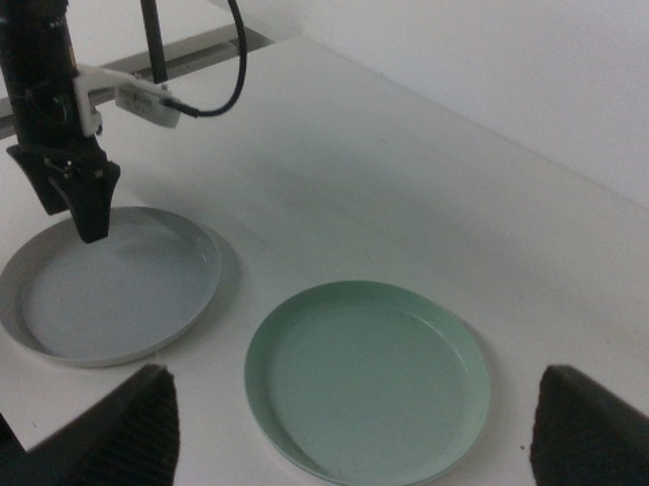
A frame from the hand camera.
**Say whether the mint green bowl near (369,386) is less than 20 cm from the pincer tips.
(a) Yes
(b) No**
(b)

